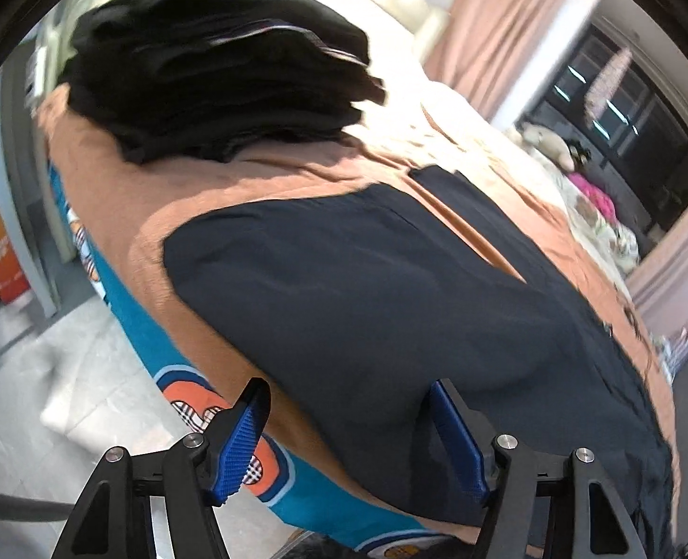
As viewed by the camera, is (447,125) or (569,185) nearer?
(447,125)

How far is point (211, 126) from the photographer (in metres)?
0.167

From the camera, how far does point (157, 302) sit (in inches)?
4.59

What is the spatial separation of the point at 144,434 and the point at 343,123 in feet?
1.715

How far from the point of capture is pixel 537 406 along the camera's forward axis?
12.7cm

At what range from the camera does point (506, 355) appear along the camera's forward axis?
13.8 cm

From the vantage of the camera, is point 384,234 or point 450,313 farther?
point 384,234

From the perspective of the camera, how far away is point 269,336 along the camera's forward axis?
0.102 m

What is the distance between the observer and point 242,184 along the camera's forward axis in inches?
7.26

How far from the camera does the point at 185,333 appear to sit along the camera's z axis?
0.375 ft

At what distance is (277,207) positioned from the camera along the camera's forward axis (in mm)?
168

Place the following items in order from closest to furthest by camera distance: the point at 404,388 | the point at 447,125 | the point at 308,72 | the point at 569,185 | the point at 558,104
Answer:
the point at 404,388 → the point at 308,72 → the point at 447,125 → the point at 569,185 → the point at 558,104

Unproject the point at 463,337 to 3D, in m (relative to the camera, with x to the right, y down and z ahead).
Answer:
(0.061, 0.029, 0.137)

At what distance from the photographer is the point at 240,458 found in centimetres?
7.2

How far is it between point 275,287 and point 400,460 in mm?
85

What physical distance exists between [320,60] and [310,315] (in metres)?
0.197

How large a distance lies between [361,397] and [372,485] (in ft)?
0.109

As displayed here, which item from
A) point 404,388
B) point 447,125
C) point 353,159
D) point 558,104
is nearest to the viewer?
point 404,388

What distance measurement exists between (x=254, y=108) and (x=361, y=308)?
0.175 meters

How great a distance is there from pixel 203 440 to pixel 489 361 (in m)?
0.132

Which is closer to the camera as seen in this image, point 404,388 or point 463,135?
point 404,388

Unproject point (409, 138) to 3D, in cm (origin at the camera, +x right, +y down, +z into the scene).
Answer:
(12.6, -27.8, 51.2)

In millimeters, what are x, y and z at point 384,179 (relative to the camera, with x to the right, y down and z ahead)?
(43, -108, 300)
